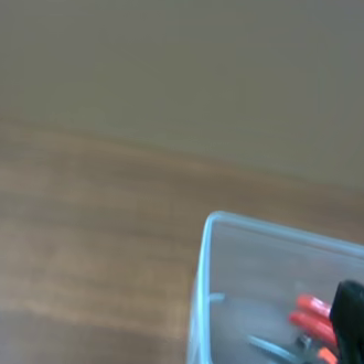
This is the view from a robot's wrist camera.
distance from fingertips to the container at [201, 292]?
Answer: 19.1cm
